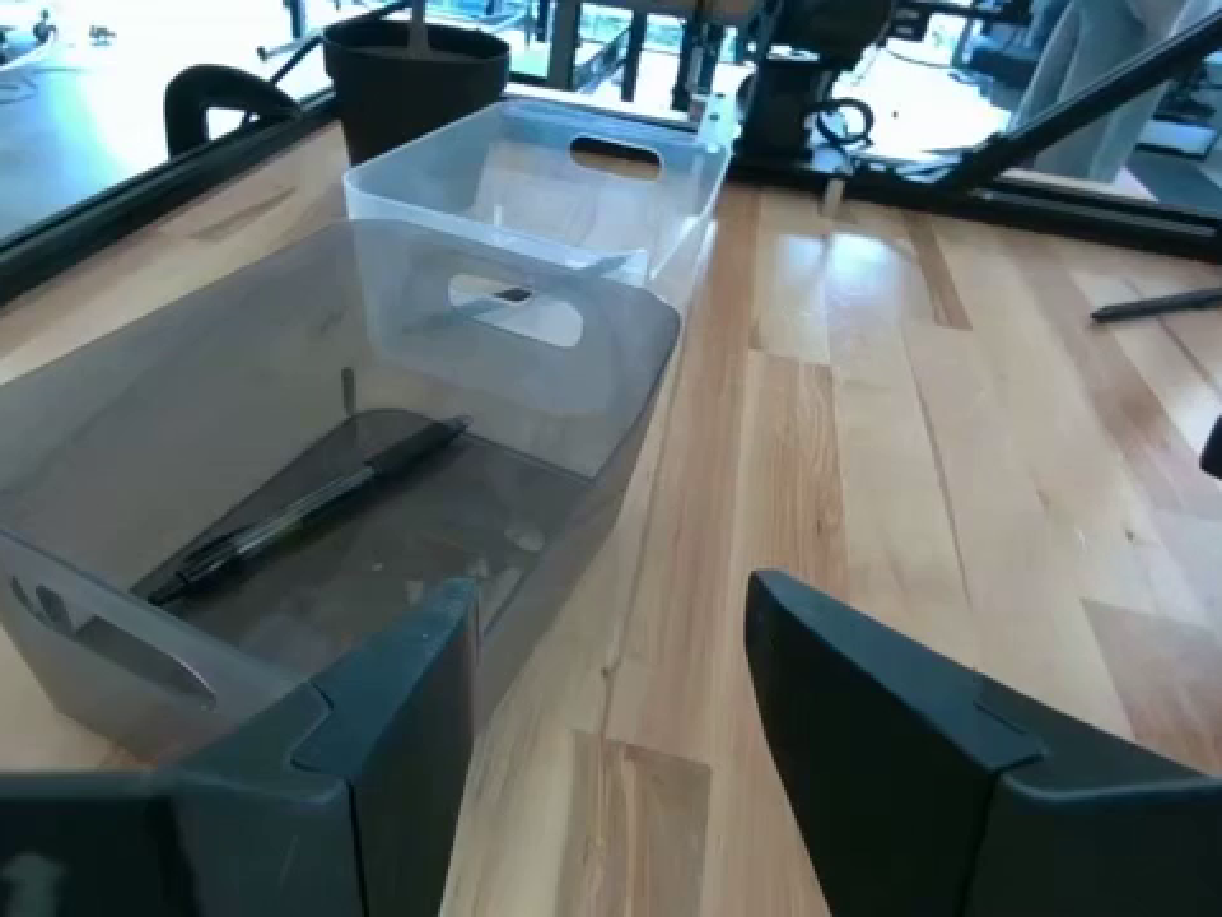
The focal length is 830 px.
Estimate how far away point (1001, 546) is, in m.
0.329
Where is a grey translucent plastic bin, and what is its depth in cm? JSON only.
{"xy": [390, 327], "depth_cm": 34.4}
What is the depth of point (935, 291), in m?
0.535
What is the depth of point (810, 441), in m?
0.377
